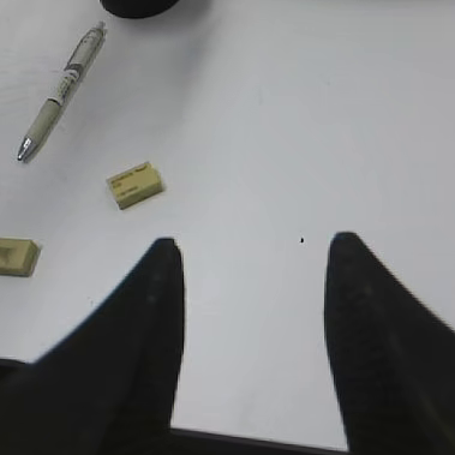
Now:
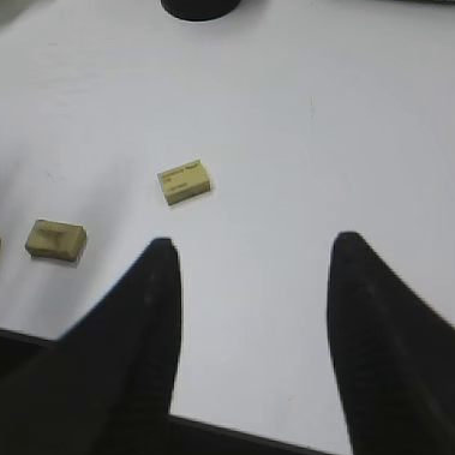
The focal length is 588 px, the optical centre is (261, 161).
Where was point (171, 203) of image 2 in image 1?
[123, 207]
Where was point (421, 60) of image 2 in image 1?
[366, 43]
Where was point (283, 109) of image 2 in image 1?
[232, 103]
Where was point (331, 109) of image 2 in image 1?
[280, 99]
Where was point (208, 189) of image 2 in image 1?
[160, 190]
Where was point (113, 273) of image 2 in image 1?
[68, 284]
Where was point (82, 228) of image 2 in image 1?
[32, 242]
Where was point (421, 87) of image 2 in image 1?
[368, 69]
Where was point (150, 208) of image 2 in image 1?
[102, 214]
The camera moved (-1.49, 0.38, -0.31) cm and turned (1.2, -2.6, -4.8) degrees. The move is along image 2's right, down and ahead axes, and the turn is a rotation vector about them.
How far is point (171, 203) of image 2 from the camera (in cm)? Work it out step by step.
Same point in image 1: (123, 207)
Lens distortion: small
With the camera's turn undone = (123, 207) rotated by (-1.2, 2.6, 4.8) degrees = (147, 208)
Shift in x = 147 - 171 = -24 px
Pixels from centre = 147 - 261 = -114 px
Depth = (focal length * move right - pixels from centre * move ahead) / shift = (588 * (-1.49) - (-114) * (-0.31)) / (-24) = (-876.12 - 35.34) / (-24) = -911.46 / (-24) = 38.0 cm
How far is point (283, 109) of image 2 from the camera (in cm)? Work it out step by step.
Same point in image 1: (232, 103)
Lens distortion: small
With the camera's turn undone = (232, 103) rotated by (-1.2, 2.6, 4.8) degrees = (263, 114)
Shift in x = 263 - 283 = -20 px
Pixels from centre = 263 - 261 = 2 px
Depth = (focal length * move right - pixels from centre * move ahead) / shift = (588 * (-1.49) - 2 * (-0.31)) / (-20) = (-876.12 - (-0.62)) / (-20) = -875.5 / (-20) = 43.8 cm
